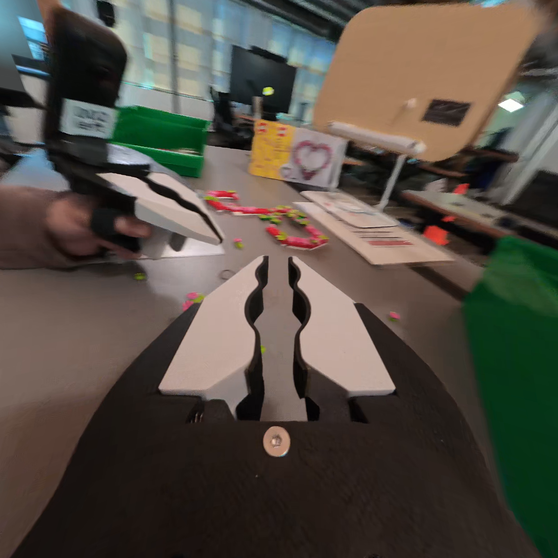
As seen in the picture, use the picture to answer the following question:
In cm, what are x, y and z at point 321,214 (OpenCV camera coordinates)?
(9.7, -14.4, 52.8)

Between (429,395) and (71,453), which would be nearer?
(429,395)

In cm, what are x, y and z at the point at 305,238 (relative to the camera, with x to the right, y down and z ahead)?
(4.3, -6.6, 38.0)

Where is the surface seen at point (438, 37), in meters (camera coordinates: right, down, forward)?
(0.290, -0.439, 0.426)

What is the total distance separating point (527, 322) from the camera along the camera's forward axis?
0.186m

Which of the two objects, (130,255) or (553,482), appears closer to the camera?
(553,482)

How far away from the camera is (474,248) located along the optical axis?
112.53 inches

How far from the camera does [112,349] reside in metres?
0.179

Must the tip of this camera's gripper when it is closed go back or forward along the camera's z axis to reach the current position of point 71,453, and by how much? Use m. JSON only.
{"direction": "back", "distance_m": 0.026}

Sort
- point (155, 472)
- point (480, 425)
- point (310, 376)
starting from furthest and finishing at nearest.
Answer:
point (480, 425) → point (310, 376) → point (155, 472)

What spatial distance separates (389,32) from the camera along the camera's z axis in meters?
0.467

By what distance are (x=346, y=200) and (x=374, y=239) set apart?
22.4cm

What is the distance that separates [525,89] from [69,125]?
26.498 feet

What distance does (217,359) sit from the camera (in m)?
0.073

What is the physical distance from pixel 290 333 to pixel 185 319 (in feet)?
0.500

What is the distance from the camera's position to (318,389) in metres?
0.070

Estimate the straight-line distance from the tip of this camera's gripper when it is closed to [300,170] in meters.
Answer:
0.633

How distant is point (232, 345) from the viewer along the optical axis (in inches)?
3.04

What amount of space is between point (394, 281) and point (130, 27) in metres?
7.596

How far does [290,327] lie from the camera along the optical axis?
0.233 metres

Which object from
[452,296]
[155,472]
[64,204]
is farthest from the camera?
[452,296]

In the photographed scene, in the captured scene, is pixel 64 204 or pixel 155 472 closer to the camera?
pixel 155 472

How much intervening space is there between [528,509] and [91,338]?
11.88 inches

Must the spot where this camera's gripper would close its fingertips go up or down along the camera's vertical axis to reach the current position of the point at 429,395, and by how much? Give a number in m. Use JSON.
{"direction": "down", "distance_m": 0.045}

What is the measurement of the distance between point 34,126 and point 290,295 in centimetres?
436.2

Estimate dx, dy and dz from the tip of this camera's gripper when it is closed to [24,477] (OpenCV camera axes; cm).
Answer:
(-12.6, 11.2, -3.7)

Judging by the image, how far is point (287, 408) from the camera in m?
0.170
